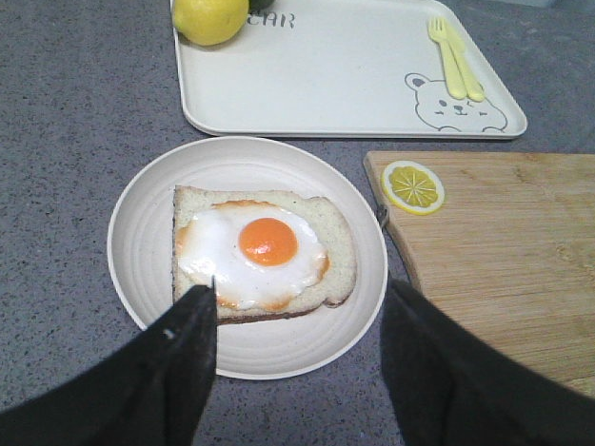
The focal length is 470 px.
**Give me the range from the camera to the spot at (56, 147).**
36.9 cm

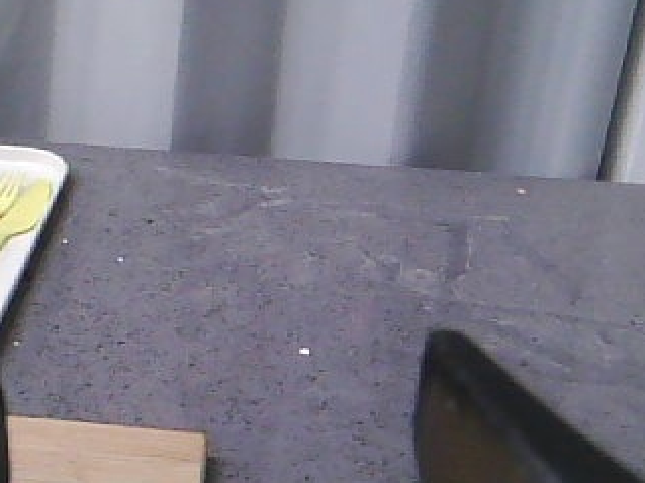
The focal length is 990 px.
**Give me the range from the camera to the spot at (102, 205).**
66.4 cm

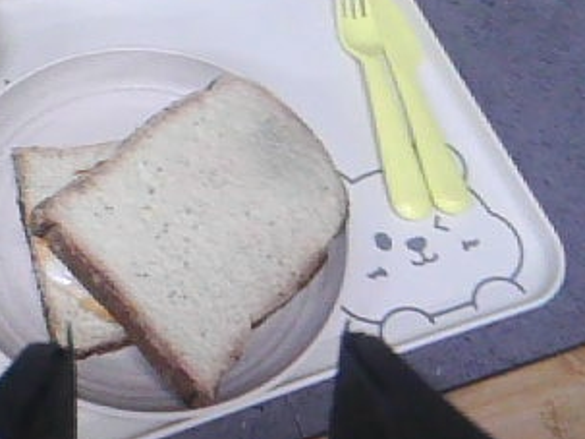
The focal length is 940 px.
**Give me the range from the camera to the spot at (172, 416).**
41.8 cm

